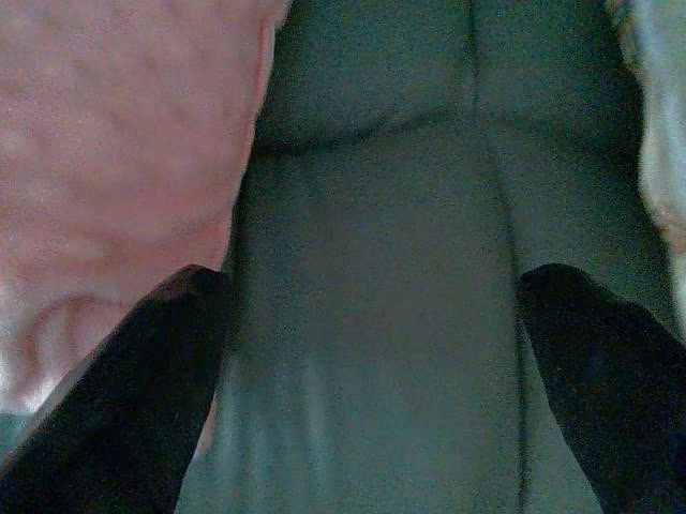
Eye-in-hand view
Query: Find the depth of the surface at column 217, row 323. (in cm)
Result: 8.9
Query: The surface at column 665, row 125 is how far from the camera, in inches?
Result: 7.4
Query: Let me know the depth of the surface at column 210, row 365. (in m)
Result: 0.085
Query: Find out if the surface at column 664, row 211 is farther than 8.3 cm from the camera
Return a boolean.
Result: True
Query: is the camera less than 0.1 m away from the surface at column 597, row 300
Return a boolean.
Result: True
